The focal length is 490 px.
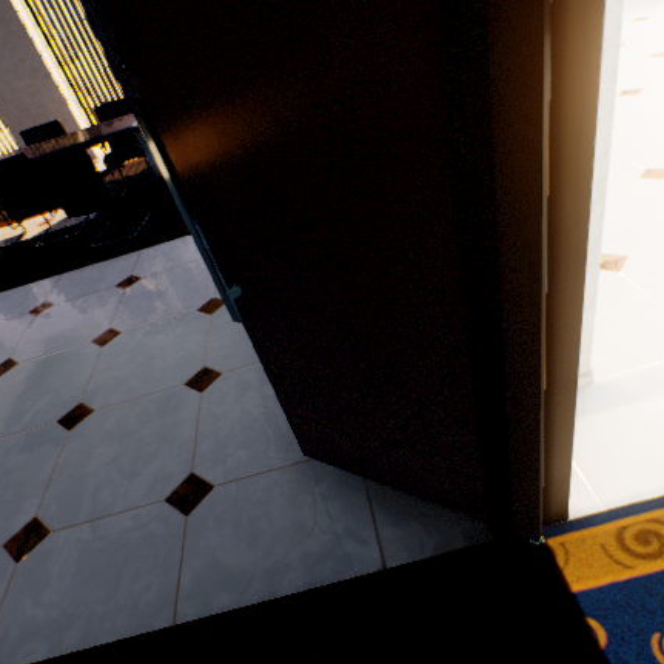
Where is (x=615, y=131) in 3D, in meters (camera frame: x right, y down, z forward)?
(2.18, -1.53, 3.82)

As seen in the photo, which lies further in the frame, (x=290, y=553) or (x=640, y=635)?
(x=290, y=553)

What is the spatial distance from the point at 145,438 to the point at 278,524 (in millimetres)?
949

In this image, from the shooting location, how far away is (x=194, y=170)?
1.30m

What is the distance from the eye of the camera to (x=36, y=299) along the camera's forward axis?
4.15 m

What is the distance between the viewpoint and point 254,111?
108 cm

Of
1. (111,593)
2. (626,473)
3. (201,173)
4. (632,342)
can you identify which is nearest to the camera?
(201,173)

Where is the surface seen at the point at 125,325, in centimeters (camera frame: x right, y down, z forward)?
(-142, -3, 341)

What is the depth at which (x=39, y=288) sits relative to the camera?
4.32 m

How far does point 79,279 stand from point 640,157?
4420 millimetres

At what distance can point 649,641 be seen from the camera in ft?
4.23

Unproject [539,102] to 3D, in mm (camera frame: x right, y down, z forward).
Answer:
(323, -354, 773)

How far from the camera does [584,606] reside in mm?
1391

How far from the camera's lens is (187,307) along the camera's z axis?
11.1ft

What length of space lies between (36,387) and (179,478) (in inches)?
59.1

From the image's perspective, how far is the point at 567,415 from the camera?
1.29 m

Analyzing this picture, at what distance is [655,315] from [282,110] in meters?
2.00

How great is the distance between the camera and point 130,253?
4419 mm

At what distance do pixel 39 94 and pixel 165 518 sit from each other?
7.58 m

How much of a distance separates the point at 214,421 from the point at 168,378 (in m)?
0.55

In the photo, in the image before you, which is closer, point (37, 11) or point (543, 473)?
point (543, 473)

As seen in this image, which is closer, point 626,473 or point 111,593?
point 626,473

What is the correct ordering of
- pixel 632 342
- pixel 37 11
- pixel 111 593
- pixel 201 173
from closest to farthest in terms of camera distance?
pixel 201 173
pixel 111 593
pixel 632 342
pixel 37 11
